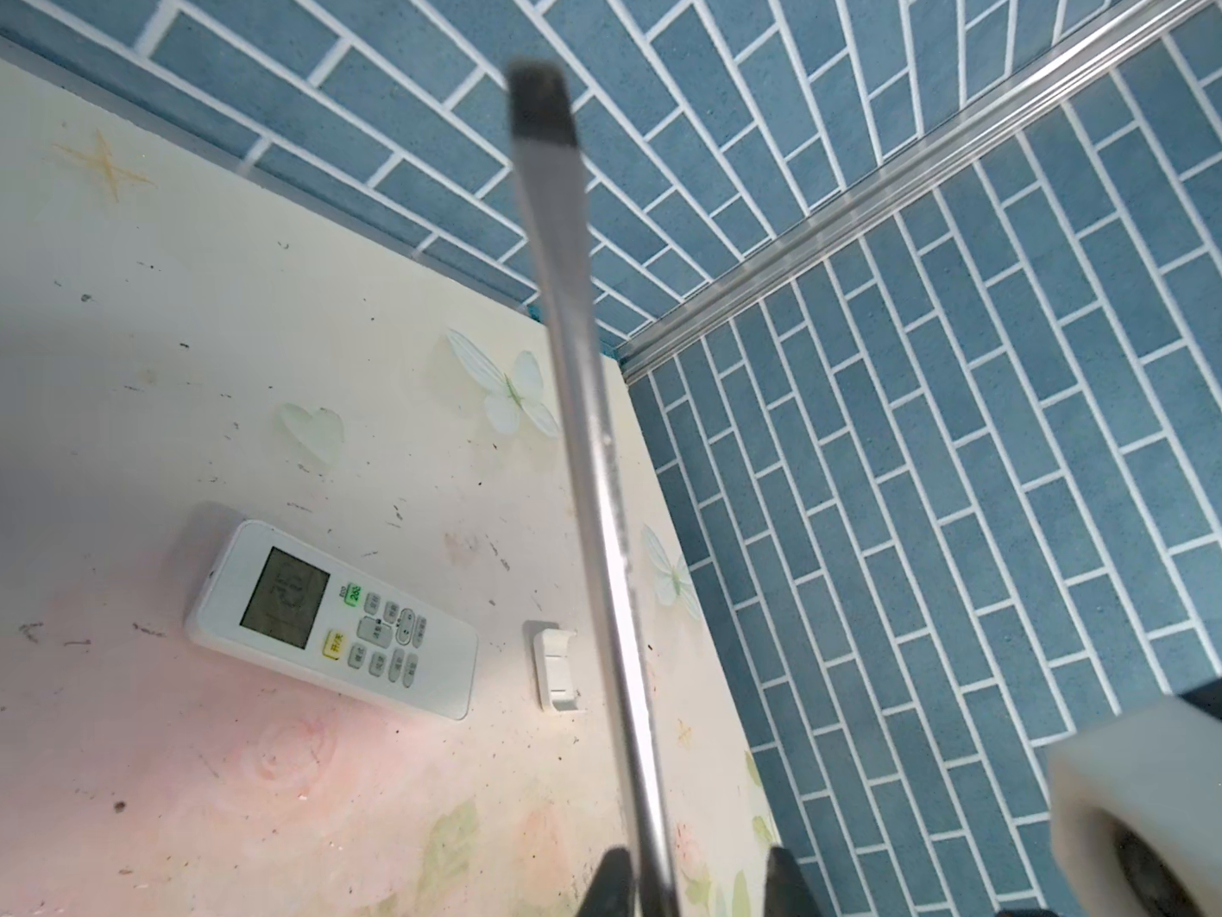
Q: Measure the width of the white remote control seen at (287, 610) from the image.
A) 3 inches
B) 2 inches
C) 1 inch
A: B
